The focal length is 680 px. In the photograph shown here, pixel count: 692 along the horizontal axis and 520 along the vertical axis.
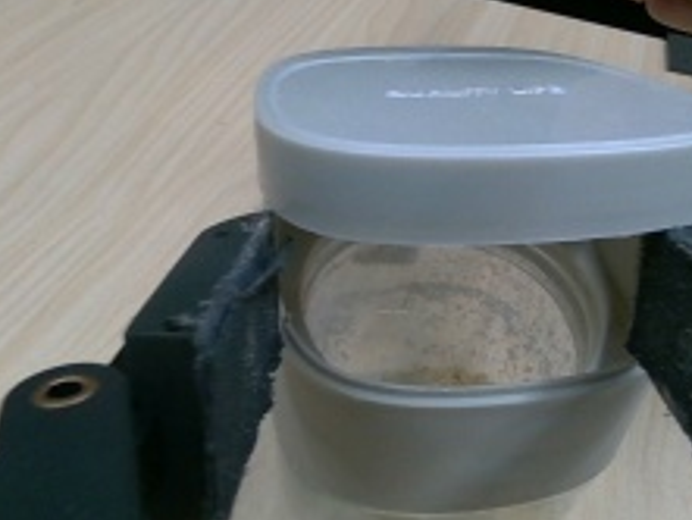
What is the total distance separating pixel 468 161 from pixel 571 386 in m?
0.038

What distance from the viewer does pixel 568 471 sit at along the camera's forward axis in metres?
0.104

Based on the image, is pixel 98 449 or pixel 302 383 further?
pixel 302 383

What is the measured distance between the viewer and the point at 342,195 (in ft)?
0.265

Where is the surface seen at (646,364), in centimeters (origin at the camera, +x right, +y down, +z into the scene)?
(4.2, 1.5, 9.3)

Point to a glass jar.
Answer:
[446, 393]

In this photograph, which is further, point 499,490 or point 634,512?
point 634,512

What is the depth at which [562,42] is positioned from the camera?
39.2cm

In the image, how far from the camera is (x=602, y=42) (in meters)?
0.395

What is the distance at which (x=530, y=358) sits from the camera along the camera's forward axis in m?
0.096

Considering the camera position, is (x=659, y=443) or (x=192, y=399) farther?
(x=659, y=443)

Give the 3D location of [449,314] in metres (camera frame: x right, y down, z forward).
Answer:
(0.015, 0.008, 0.096)

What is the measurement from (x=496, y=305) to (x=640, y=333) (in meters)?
0.021

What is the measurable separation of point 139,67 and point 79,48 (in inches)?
1.52

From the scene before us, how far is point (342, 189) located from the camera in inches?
3.17

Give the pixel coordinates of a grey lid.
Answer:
(493,139)

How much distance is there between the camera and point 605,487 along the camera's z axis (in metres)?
0.202

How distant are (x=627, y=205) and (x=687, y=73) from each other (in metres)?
0.348

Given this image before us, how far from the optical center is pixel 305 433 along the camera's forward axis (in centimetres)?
10.5
